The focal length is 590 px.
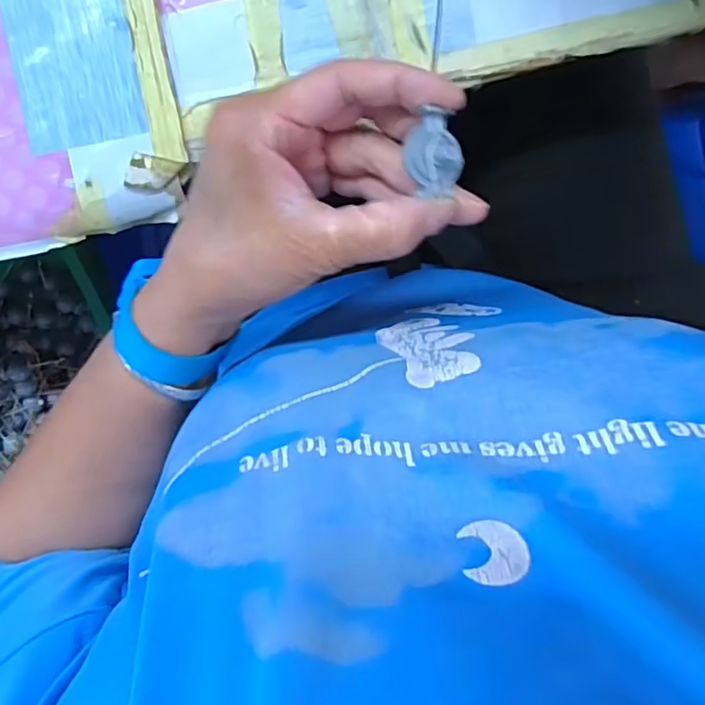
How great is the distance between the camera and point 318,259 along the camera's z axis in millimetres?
227

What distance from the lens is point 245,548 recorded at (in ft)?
0.727

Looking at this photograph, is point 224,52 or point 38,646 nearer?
point 38,646

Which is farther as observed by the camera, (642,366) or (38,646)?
(642,366)

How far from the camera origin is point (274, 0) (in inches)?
10.34

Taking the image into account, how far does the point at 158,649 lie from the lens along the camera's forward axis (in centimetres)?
20.0

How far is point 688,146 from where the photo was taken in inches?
27.69

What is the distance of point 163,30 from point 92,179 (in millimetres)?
88

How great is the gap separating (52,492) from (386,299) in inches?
8.11

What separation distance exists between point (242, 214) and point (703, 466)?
18.1 cm

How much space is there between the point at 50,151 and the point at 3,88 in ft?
0.139

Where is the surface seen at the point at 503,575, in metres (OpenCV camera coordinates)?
(0.043, 0.064, 0.212)

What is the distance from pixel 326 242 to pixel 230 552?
0.115 m

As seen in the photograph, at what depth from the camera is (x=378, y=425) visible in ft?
0.835

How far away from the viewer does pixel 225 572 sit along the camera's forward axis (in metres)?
0.217

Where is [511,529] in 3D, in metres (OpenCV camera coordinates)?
(0.049, 0.053, 0.223)

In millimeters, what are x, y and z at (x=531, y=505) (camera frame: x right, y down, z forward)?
(57, 46, 227)

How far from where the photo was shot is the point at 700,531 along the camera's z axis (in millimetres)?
216

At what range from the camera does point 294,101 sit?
0.207 m

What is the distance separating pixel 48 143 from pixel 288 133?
0.159 meters
